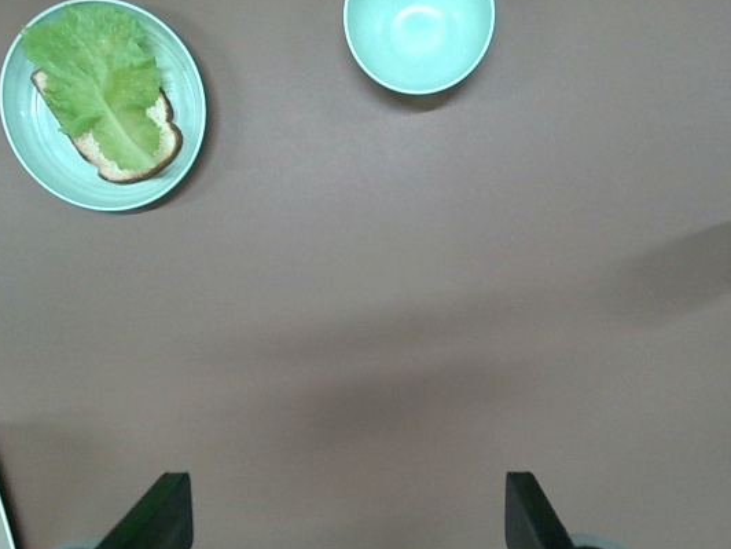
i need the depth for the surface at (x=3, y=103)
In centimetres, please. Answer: Somewhere near 53.6 centimetres.
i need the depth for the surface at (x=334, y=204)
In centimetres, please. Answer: Somewhere near 55.5 centimetres.
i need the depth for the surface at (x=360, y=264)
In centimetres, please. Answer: Somewhere near 56.2 centimetres.
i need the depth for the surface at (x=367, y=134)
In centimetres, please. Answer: Somewhere near 54.5 centimetres.
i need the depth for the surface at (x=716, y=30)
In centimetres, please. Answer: Somewhere near 51.9 centimetres.
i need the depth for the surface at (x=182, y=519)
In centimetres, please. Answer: Somewhere near 14.5 centimetres.
